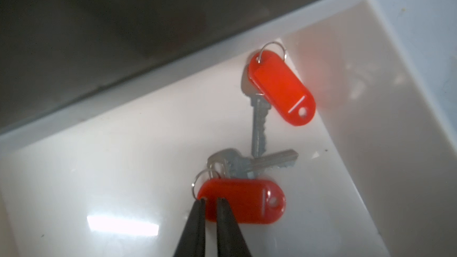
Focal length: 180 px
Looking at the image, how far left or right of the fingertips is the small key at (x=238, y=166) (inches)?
Something like 0.7 inches to the right.
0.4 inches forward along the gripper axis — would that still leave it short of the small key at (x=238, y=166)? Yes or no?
Yes.
